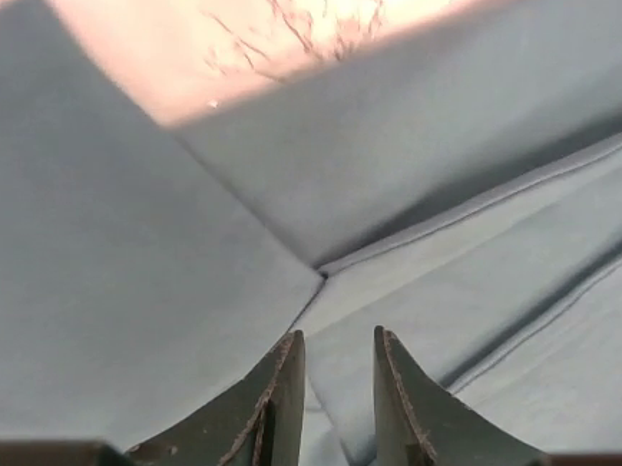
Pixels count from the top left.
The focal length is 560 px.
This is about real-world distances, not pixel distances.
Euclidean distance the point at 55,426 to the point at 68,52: 0.126m
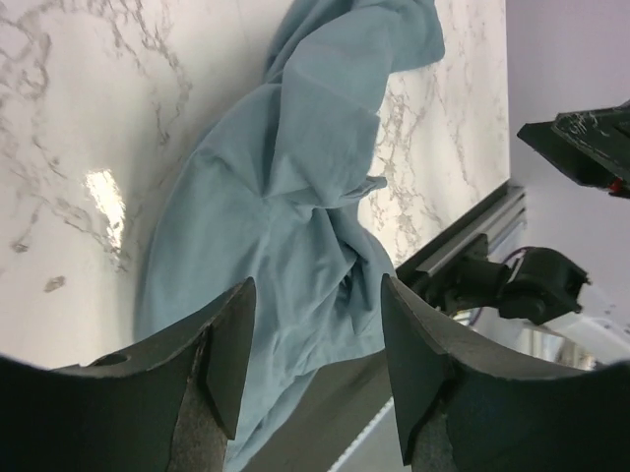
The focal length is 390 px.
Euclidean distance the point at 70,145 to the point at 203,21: 0.117m
